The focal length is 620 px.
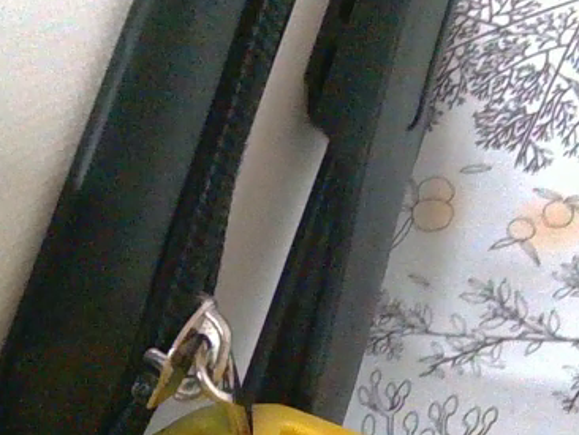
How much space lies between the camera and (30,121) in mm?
71

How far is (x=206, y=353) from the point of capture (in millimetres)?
92

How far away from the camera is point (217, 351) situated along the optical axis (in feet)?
0.304

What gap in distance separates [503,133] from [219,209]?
98mm

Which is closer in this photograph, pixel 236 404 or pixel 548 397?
pixel 236 404

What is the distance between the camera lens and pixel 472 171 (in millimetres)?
165

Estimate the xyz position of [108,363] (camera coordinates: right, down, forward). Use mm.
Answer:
(-25, 20, 83)

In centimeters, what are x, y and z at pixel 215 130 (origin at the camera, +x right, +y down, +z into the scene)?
(-1.1, -1.3, 9.2)

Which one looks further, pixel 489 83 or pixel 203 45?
pixel 489 83

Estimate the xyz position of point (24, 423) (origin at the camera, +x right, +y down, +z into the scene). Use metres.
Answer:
(-0.034, 0.027, 0.078)

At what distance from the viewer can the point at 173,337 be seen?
0.088m

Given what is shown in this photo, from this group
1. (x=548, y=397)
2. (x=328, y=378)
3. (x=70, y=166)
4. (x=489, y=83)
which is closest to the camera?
(x=70, y=166)

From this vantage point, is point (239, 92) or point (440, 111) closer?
point (239, 92)

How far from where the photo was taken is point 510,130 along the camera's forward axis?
16.2 cm

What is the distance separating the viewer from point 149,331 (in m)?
0.086

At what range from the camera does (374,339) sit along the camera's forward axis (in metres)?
0.168

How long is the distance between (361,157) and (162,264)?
0.152 feet

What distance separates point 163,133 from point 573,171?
0.361 ft

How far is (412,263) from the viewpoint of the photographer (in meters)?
0.168

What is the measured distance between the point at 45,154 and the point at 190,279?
2.8 cm

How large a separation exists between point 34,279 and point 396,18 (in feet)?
0.271

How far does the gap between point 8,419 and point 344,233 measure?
6.4 cm

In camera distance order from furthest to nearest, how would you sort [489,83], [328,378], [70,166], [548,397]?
[489,83], [548,397], [328,378], [70,166]
